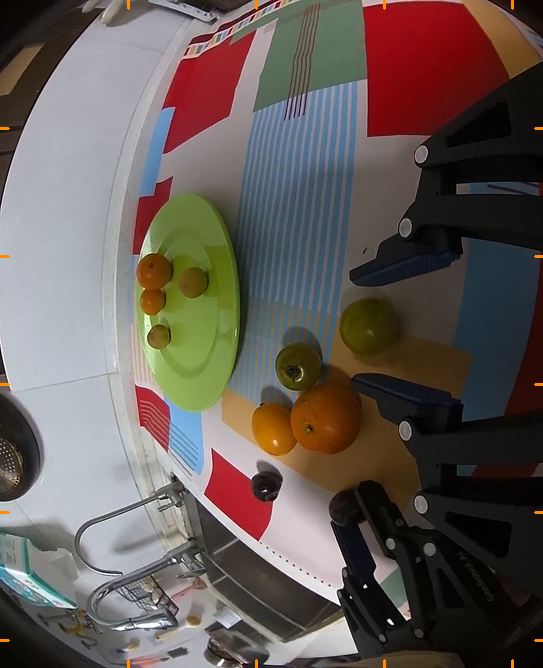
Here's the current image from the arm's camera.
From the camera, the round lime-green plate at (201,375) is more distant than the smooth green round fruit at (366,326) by 11.4 centimetres.
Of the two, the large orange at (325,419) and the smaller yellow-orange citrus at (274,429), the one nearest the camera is the large orange.
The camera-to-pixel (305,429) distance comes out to 12.7 centimetres.
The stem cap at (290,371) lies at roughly 13.8 centimetres from the camera.
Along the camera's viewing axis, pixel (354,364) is 14.1 centimetres out.
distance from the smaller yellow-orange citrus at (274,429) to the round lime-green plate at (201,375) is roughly 10.3 centimetres
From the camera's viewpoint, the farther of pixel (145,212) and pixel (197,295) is pixel (145,212).
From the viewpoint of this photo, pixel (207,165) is 21.0 centimetres away.
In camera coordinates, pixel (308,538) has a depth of 18.0 centimetres.
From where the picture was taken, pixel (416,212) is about 6.7 centimetres away.
